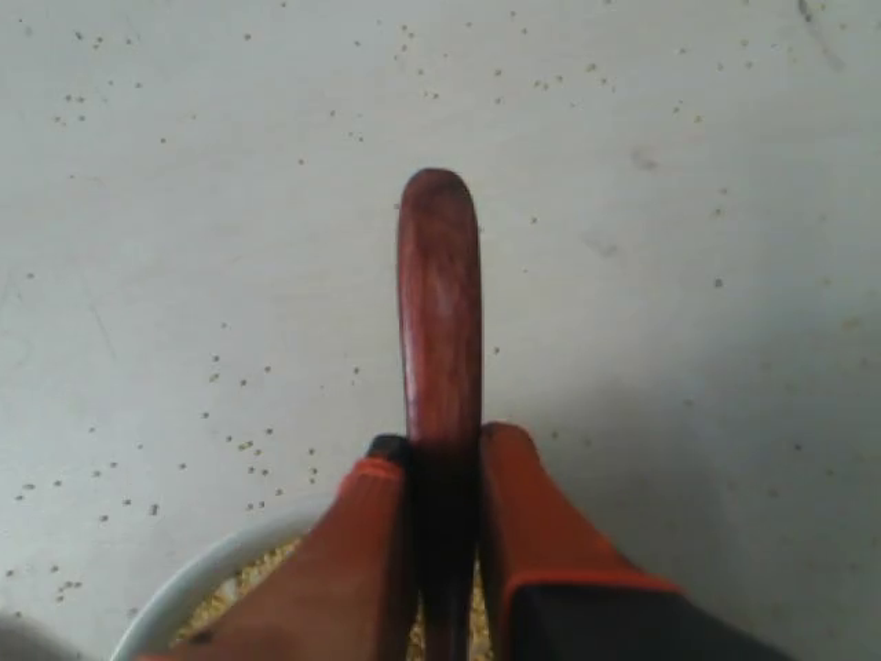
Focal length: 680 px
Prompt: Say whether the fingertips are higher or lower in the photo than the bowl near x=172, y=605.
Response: higher

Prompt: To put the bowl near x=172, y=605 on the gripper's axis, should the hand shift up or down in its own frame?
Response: down

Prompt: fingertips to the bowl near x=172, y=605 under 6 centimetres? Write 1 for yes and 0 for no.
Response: 0

